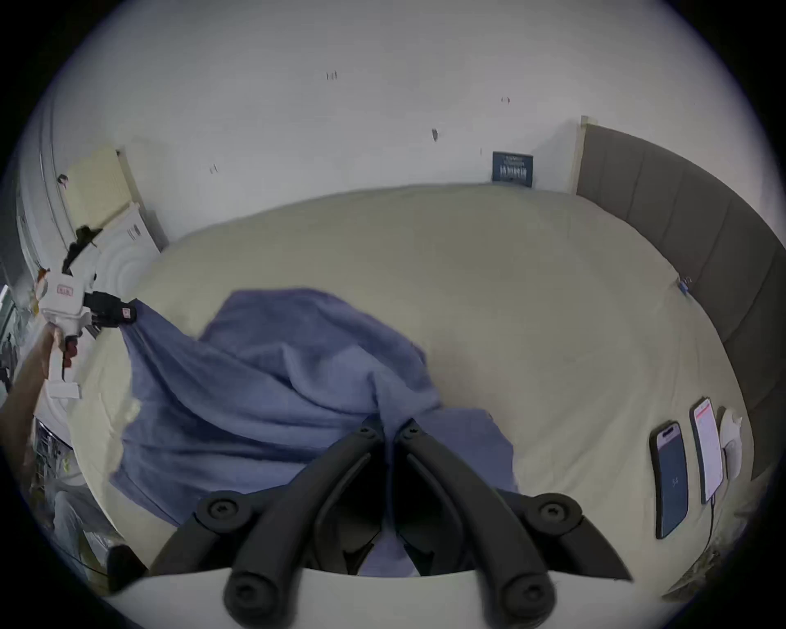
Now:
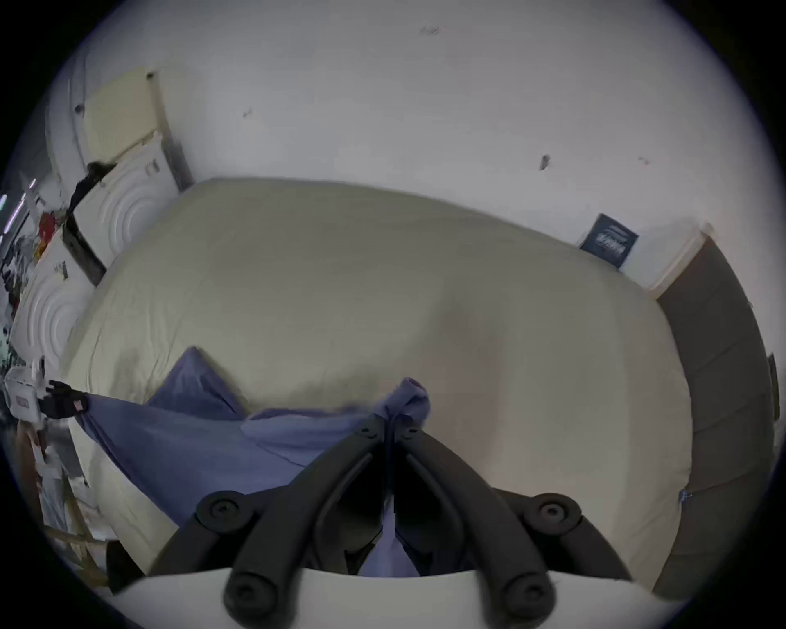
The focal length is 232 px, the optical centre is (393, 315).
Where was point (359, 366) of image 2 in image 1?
[336, 260]
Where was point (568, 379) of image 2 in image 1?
[498, 232]
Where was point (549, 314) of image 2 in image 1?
[468, 211]
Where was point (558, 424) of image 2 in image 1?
[501, 251]
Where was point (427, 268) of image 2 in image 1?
[370, 215]
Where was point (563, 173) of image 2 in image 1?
[451, 135]
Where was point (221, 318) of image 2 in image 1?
[226, 281]
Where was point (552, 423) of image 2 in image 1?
[495, 251]
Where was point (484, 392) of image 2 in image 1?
[430, 248]
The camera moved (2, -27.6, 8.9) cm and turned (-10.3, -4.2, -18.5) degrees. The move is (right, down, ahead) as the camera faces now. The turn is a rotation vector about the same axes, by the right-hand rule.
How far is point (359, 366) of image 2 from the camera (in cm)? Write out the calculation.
Match in image 1: (336, 260)
Lens distortion: small
With the camera's turn undone = (336, 260) rotated by (10.3, 4.2, 18.5) degrees = (379, 201)
Shift in y = 201 − 366 = -165 px
Pixels from centre = 201 − 315 = -114 px
Depth = (focal length × move down − pixels from centre × move ahead) / shift = (232 × (-27.6) − (-114) × 8.9) / (-165) = (-6403.2 − (-1014.6)) / (-165) = -5388.6 / (-165) = 32.7 cm
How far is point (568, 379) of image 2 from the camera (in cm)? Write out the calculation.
Match in image 1: (498, 232)
Lens distortion: too large to triangulate
Estimated depth ≈ 30.8 cm
